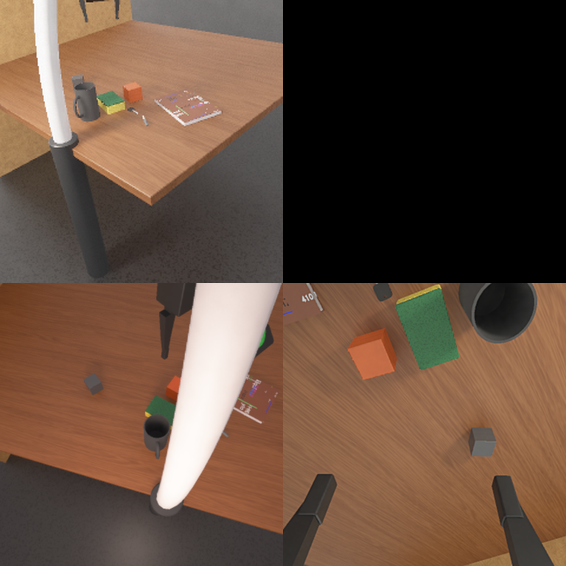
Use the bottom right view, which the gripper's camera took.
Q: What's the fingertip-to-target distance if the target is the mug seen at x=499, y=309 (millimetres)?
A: 310 millimetres
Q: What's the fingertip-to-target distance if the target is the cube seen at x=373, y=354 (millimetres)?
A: 260 millimetres
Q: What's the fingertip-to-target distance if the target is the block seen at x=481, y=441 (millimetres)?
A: 357 millimetres
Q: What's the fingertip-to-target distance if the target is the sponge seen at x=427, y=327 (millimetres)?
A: 267 millimetres
